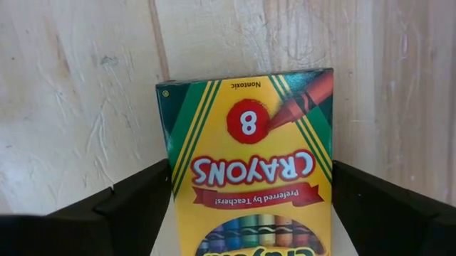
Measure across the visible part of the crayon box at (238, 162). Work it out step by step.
Real size ≈ 6.5 cm
Edges: (169, 162), (331, 162)
Size in pixels = 331 - 169 = 162 px
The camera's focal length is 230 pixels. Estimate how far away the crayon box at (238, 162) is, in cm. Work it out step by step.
Depth = focal length × real size / size in pixels = 230 × 6.5 / 162 = 9.2 cm
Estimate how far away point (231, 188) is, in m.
0.094
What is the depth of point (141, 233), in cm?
7.6
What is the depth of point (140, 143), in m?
0.103
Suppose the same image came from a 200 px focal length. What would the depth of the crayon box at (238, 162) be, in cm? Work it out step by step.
Depth = focal length × real size / size in pixels = 200 × 6.5 / 162 = 8.0 cm
